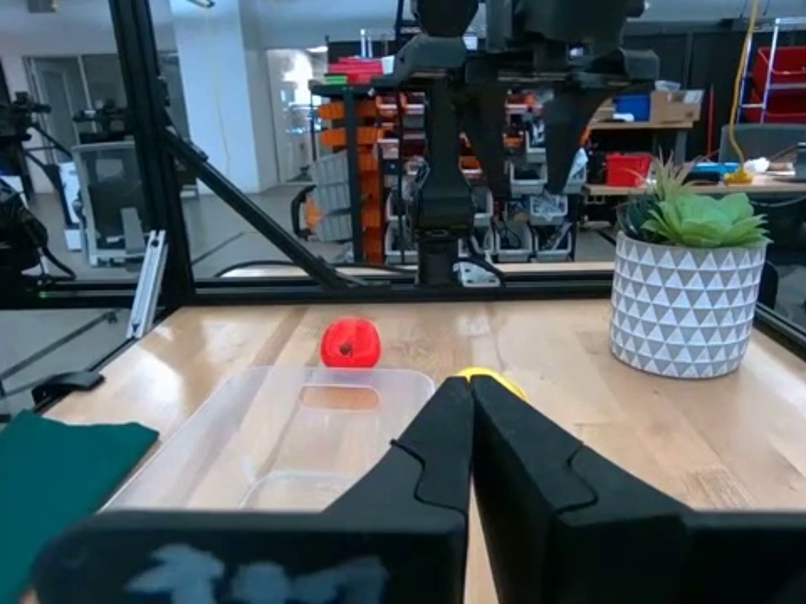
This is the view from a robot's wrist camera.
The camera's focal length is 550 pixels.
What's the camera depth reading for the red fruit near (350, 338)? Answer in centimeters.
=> approximately 52.6 centimetres
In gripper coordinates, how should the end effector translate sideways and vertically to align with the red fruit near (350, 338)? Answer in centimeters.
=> 7.3 centimetres to the left; 16.0 centimetres down
